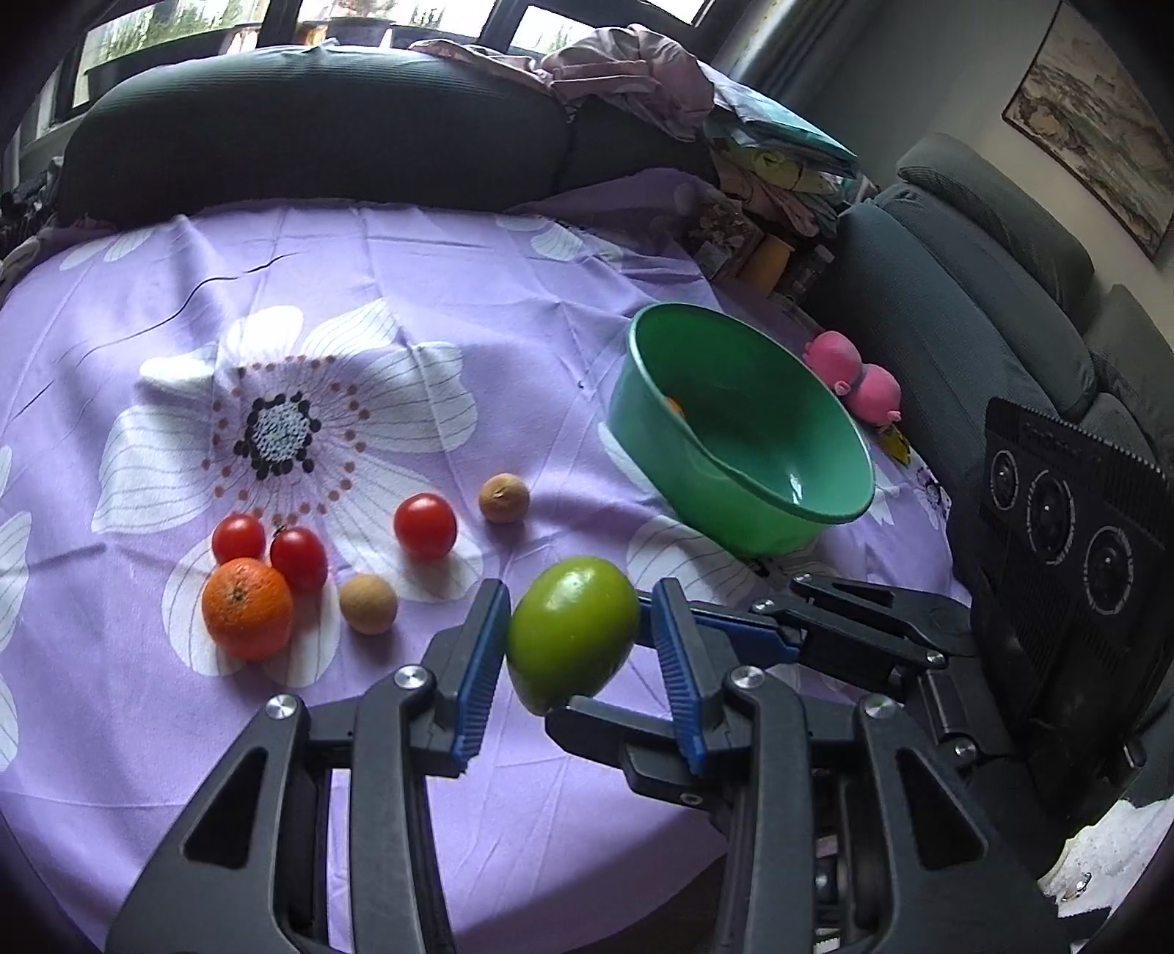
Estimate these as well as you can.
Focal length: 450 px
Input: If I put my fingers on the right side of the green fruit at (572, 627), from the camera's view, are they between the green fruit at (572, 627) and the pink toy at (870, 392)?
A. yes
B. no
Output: A.
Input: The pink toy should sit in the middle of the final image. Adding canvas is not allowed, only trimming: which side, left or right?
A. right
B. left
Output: B.
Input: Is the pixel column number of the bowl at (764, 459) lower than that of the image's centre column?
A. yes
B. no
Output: B.
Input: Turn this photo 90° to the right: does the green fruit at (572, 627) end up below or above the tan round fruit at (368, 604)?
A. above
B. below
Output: B.
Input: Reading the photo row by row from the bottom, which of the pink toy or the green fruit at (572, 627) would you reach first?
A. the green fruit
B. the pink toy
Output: A.
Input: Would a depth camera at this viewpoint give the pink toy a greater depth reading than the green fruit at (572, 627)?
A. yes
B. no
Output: A.
